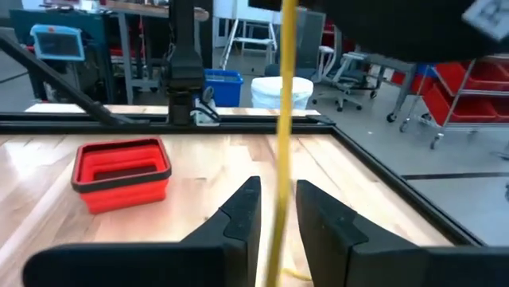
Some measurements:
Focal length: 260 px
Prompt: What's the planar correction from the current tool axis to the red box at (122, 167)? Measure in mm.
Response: 223 mm left and 122 mm down

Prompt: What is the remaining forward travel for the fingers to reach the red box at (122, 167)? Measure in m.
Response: 0.274 m

